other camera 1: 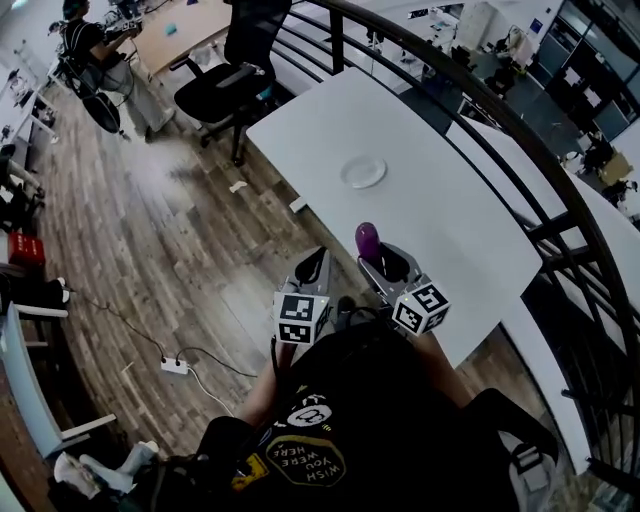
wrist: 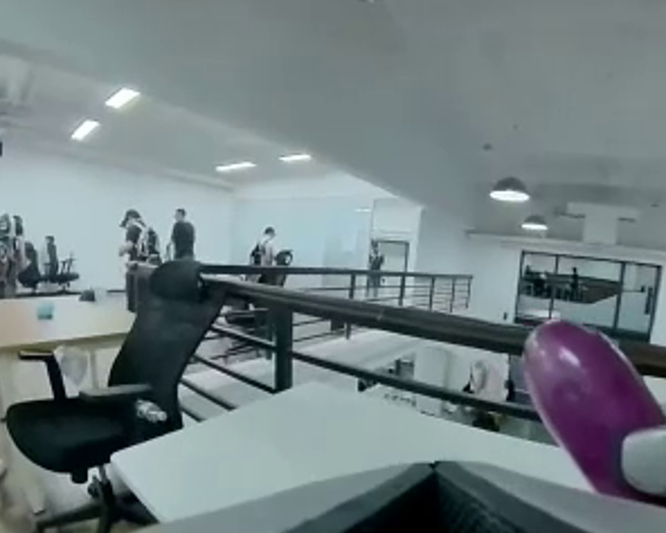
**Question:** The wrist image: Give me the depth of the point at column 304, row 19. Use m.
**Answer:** 2.86 metres

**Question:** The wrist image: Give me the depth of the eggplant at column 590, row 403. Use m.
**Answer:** 0.11 metres

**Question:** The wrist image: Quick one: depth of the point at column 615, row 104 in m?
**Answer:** 2.94 metres

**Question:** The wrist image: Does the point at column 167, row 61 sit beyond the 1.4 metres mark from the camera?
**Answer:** yes

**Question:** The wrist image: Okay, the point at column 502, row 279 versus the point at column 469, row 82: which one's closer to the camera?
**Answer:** the point at column 469, row 82

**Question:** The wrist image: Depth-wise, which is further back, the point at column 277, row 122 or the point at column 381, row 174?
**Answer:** the point at column 381, row 174

